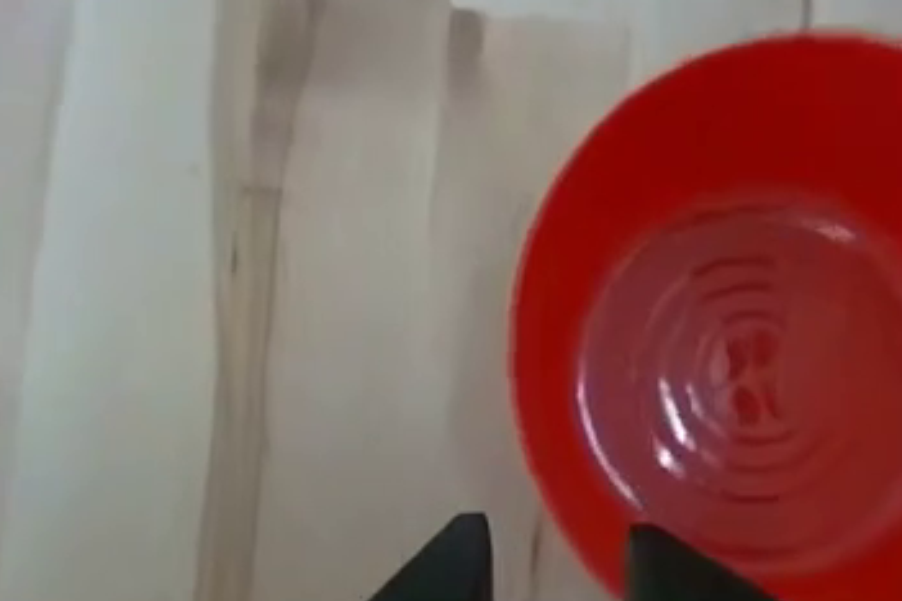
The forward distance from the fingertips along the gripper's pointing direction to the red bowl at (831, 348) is 8.8 cm.
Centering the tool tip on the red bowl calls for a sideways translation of 6.7 cm to the right.
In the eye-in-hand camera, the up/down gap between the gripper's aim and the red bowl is 0.4 cm up.
